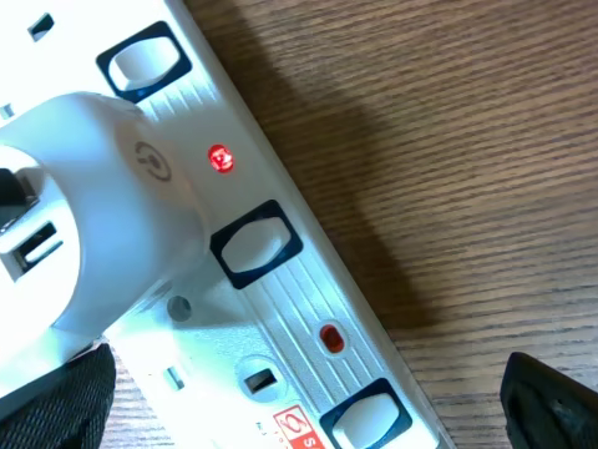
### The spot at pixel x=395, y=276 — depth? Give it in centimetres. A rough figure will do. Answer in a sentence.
Seen from the camera, the spot at pixel x=395, y=276 lies at a depth of 12 centimetres.

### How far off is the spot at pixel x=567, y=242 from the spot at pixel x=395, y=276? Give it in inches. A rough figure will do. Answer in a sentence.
The distance of the spot at pixel x=395, y=276 from the spot at pixel x=567, y=242 is about 2 inches.

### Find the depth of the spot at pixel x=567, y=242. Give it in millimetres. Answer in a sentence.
The z-distance from the camera to the spot at pixel x=567, y=242 is 105 millimetres.

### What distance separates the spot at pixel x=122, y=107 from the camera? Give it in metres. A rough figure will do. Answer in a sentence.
The camera is separated from the spot at pixel x=122, y=107 by 0.09 metres.

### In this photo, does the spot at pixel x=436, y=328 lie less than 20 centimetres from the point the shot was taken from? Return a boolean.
True

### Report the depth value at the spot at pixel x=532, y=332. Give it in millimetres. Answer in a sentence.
The spot at pixel x=532, y=332 lies at roughly 110 millimetres from the camera.

